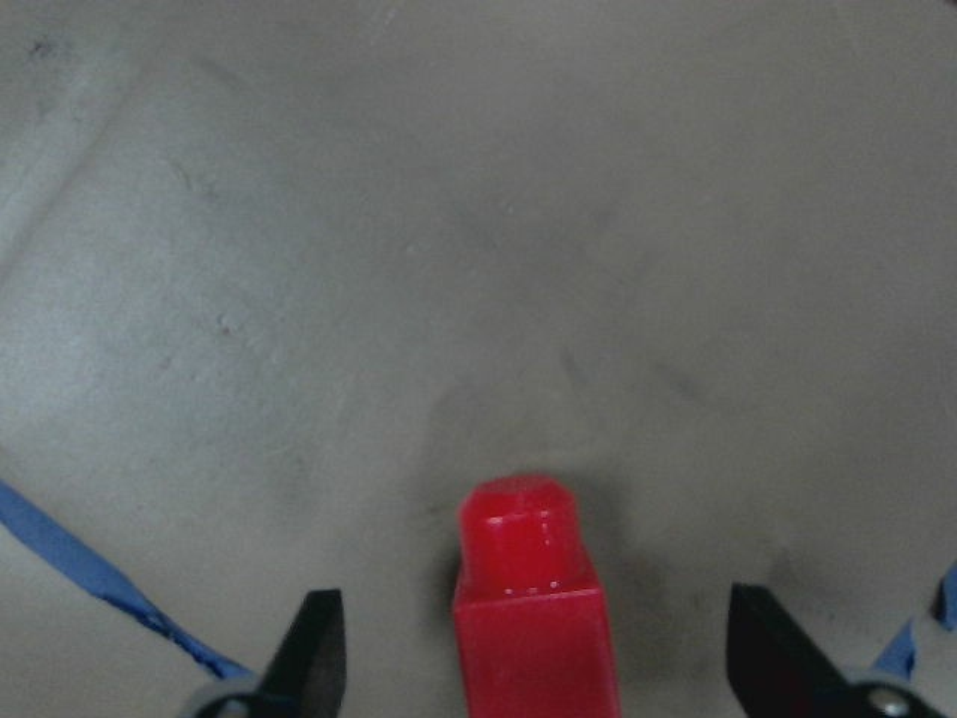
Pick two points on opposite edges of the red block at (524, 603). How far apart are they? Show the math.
Physical size ≈ 3.0 cm
Edges: (455, 613), (601, 592)
Size in pixels = √((601 - 455)² + (613 - 592)²) = 148 px
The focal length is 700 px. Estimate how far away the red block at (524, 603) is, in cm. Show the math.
Distance from the camera = focal length × physical size / size in pixels = 700 × 3.0 / 148 = 14.2 cm
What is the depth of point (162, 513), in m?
0.17
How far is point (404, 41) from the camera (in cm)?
16.5
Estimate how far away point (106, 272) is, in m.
0.17
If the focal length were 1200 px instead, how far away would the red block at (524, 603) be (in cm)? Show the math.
Distance from the camera = focal length × physical size / size in pixels = 1200 × 3.0 / 148 = 24.3 cm
